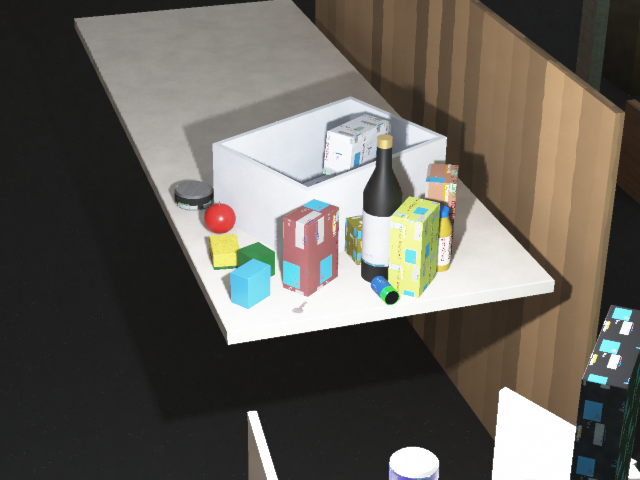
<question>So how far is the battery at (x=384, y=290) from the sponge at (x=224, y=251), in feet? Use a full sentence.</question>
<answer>A string stretched from the battery at (x=384, y=290) to the sponge at (x=224, y=251) would measure 1.1 ft.</answer>
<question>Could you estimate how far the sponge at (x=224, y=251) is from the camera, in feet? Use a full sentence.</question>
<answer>The camera is separated from the sponge at (x=224, y=251) by 9.0 ft.</answer>
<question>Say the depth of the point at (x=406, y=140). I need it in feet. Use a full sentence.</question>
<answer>The point at (x=406, y=140) sits 9.9 ft from the camera.</answer>
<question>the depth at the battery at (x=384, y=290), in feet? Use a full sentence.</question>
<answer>Along the camera's viewing axis, the battery at (x=384, y=290) is 8.6 ft out.</answer>
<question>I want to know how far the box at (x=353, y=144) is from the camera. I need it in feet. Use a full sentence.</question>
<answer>The box at (x=353, y=144) is at a depth of 9.4 ft.</answer>
